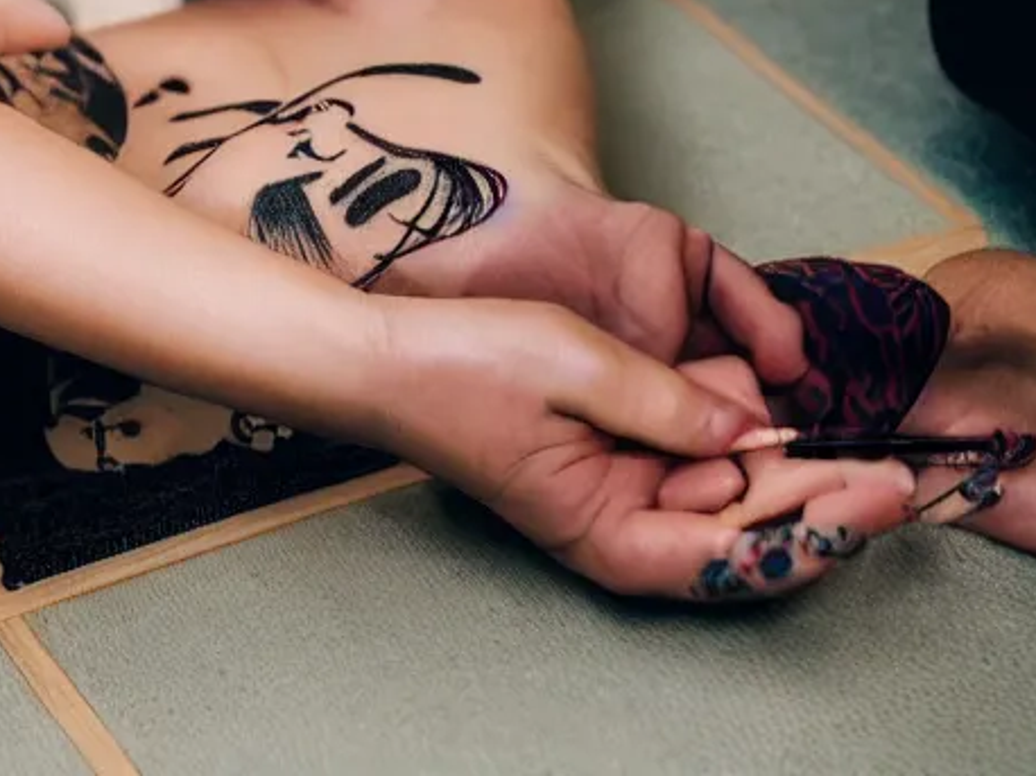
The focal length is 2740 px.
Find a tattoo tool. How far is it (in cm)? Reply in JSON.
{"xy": [894, 446], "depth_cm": 85.3}
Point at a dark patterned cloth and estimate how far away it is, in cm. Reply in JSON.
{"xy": [860, 342], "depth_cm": 87.9}
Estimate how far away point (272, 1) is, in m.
1.023
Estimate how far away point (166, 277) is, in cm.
81.3
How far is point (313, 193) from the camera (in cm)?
90.2
